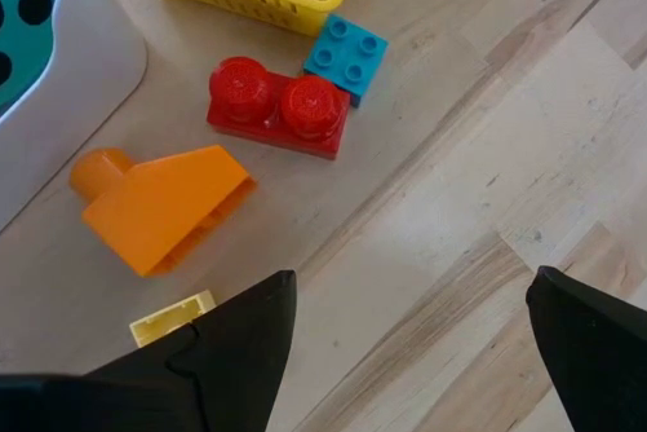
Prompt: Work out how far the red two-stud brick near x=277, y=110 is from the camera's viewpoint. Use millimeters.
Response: About 188 mm from the camera.

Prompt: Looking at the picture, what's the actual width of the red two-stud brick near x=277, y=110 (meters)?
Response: My estimate is 0.03 m.

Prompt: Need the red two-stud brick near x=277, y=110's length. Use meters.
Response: Somewhere around 0.06 m.

